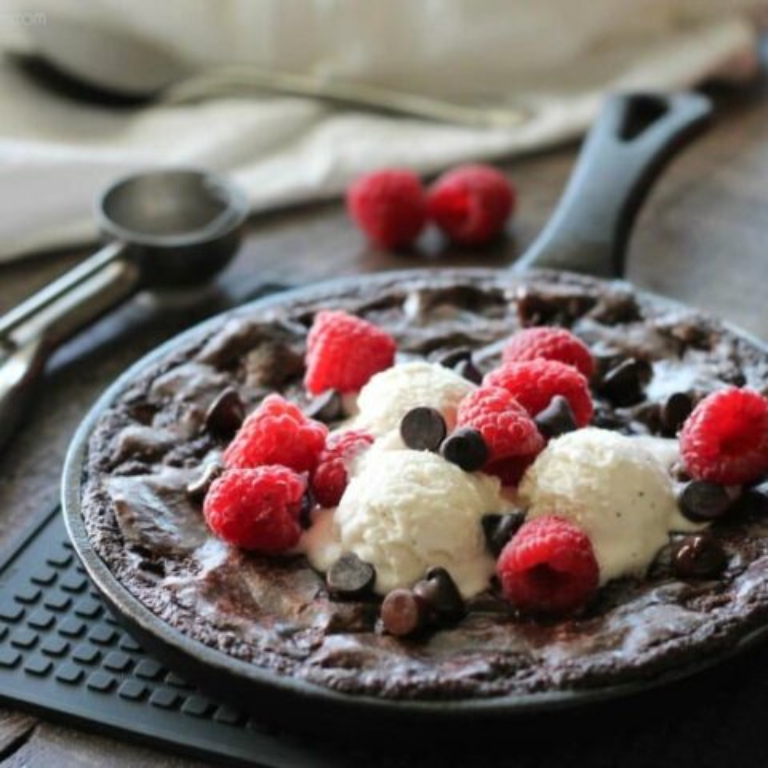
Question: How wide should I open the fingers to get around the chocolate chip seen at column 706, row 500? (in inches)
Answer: 0.3 inches.

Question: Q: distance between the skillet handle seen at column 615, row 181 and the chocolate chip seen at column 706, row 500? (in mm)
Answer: 154 millimeters.

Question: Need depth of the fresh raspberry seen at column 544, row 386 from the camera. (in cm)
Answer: 45.6 centimeters.

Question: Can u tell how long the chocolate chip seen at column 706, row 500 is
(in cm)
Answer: 1.3 centimeters.

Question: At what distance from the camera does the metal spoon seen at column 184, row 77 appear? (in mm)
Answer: 697 millimeters.

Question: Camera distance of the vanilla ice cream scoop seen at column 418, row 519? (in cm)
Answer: 42.3 centimeters.

